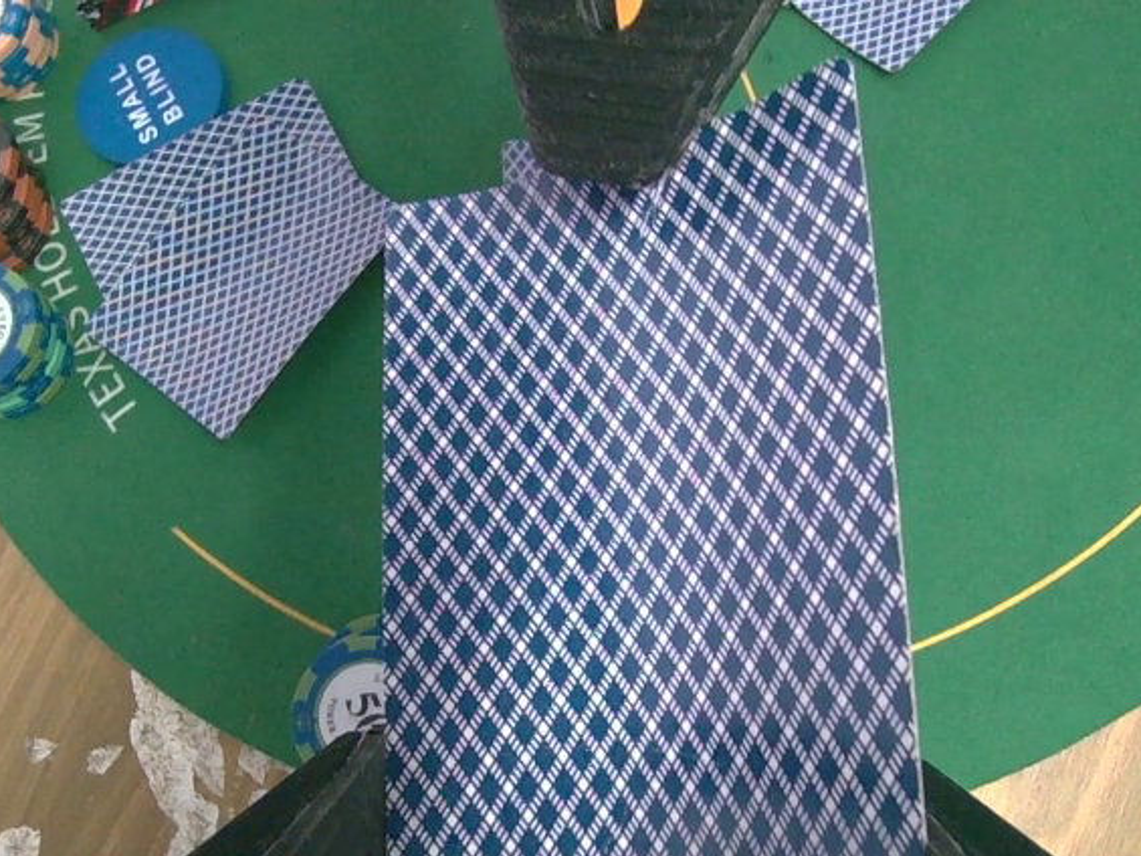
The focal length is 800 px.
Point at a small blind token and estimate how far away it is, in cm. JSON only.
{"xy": [150, 91], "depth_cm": 24.6}
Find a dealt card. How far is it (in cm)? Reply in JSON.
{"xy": [217, 273], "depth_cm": 23.2}
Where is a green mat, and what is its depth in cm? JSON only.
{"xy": [1051, 305], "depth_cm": 21.4}
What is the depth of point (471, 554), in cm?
9.4
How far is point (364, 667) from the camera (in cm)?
20.2
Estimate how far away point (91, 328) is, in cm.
23.3
